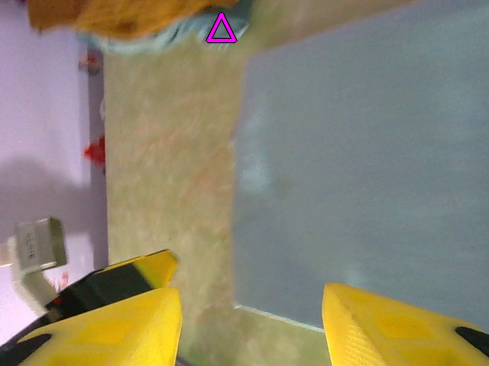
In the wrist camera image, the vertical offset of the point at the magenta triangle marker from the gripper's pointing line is 9.2 cm up.
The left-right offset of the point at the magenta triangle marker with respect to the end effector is 2.9 cm to the left.
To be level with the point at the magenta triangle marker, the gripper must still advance 30.1 cm.
